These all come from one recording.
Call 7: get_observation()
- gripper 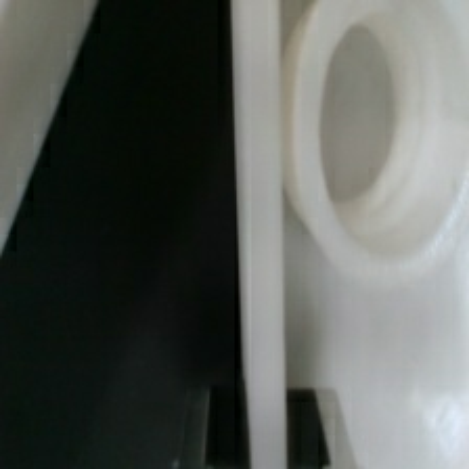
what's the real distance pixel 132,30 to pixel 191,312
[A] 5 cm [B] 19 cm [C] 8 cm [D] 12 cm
A
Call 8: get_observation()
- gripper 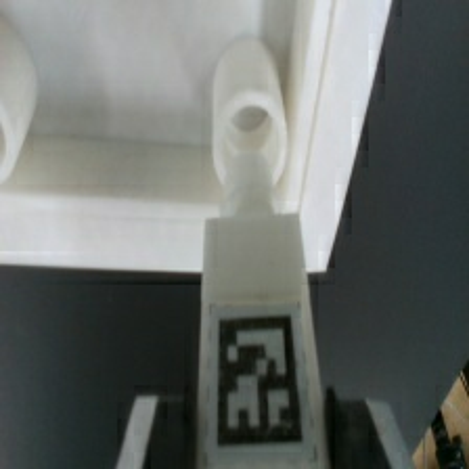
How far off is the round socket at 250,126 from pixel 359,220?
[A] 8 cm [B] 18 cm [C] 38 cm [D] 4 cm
A
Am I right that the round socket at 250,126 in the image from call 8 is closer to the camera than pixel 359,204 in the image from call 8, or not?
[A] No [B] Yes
B
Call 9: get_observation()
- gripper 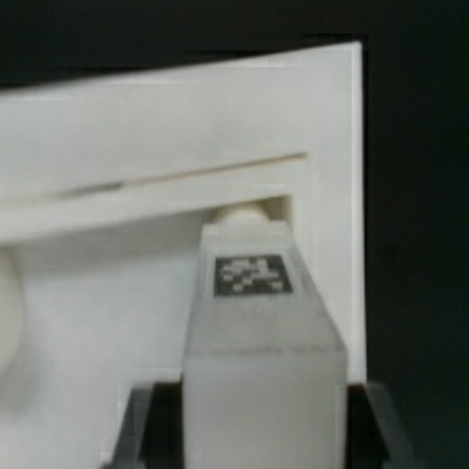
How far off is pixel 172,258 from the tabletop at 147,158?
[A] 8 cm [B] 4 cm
B
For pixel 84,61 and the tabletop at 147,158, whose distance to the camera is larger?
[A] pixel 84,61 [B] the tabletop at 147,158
A
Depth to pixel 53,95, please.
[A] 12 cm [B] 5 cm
A
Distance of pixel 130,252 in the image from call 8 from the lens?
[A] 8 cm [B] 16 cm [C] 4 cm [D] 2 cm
B
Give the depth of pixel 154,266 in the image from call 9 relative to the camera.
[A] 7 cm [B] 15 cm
B
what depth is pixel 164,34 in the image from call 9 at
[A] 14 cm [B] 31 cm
A
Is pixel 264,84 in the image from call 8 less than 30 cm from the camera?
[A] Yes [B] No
A
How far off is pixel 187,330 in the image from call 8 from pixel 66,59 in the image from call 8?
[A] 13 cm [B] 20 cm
A
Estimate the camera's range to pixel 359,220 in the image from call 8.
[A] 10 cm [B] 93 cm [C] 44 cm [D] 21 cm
D
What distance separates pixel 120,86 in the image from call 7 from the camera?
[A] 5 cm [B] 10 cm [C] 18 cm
B
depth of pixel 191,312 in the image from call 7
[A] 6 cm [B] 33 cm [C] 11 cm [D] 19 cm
C
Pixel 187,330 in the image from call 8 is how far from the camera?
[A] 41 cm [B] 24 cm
B
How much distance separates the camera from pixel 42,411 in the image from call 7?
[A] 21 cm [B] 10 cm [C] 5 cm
B
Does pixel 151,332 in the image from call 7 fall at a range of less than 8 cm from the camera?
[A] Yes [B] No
B
